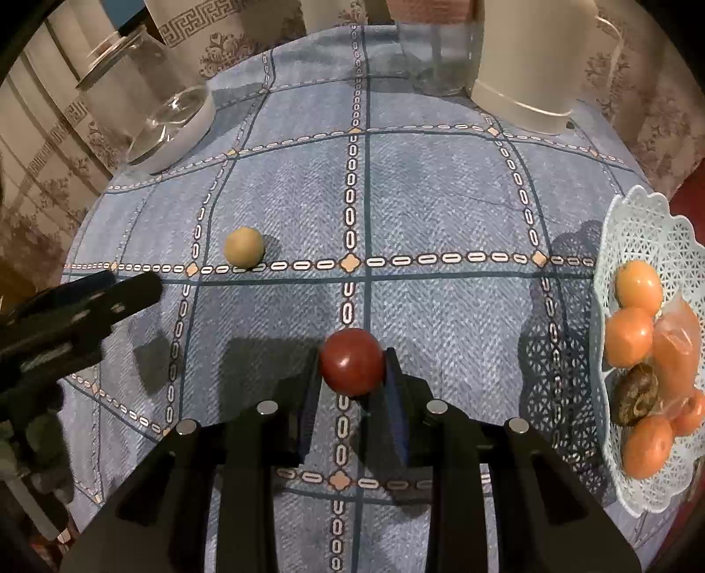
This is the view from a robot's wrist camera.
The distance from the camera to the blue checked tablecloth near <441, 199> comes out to 6.7 inches.
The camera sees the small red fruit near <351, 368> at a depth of 4.1 inches.
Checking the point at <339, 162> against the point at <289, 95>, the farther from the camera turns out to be the point at <289, 95>.
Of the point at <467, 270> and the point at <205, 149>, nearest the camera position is the point at <467, 270>.
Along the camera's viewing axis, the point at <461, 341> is 5.5 inches out.
